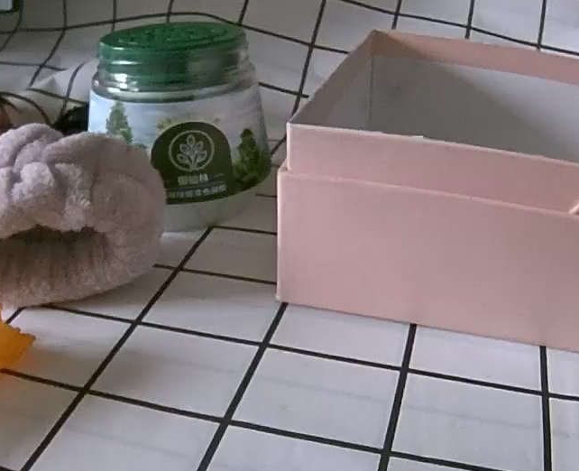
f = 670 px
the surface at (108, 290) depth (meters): 0.28
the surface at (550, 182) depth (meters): 0.24
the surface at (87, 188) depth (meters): 0.25
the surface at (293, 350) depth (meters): 0.25
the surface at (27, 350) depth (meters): 0.24
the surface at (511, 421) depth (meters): 0.22
